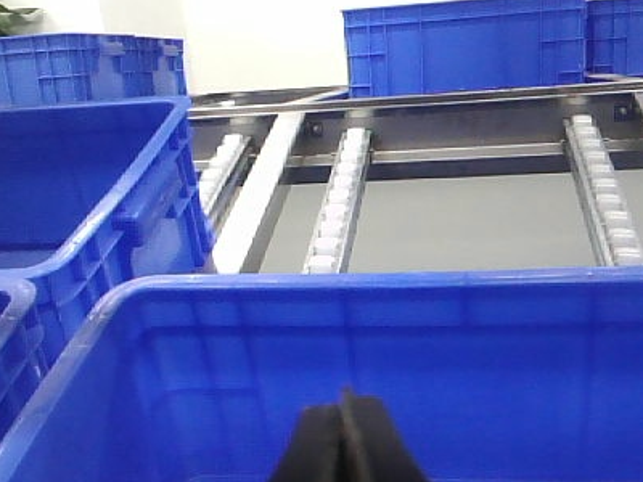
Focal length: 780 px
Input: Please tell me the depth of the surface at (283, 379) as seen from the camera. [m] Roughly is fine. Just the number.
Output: 0.49
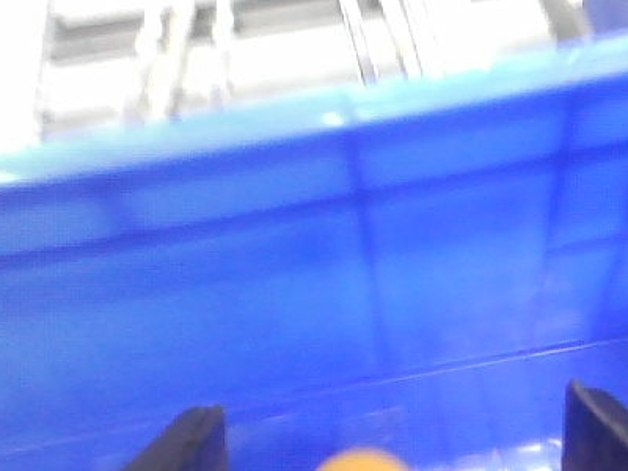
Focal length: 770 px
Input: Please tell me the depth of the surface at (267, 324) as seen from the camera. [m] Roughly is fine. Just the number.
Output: 0.29
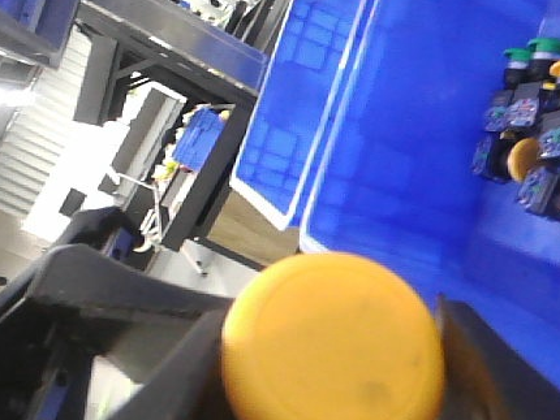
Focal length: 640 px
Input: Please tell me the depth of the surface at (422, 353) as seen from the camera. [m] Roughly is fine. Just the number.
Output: 0.10
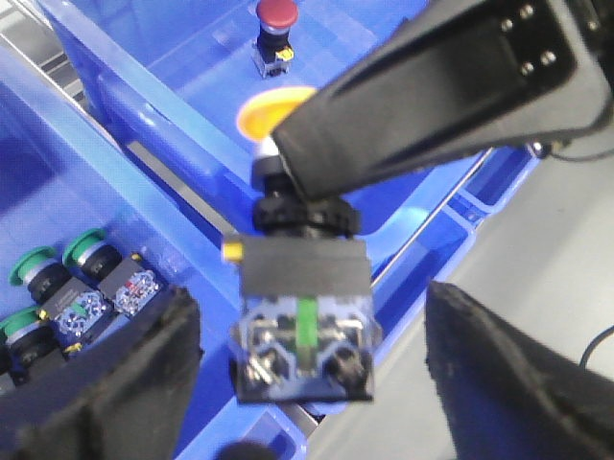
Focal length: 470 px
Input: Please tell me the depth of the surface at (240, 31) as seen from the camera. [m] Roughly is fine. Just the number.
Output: 0.49
